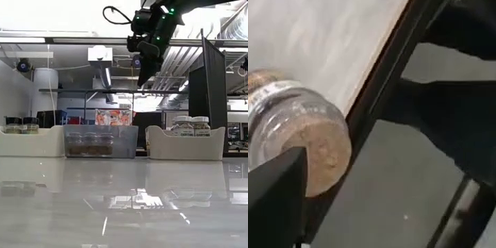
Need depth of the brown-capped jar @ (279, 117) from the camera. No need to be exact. 135 mm
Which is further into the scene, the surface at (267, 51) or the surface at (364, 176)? The surface at (364, 176)
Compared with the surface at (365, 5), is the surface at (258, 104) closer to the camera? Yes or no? Yes
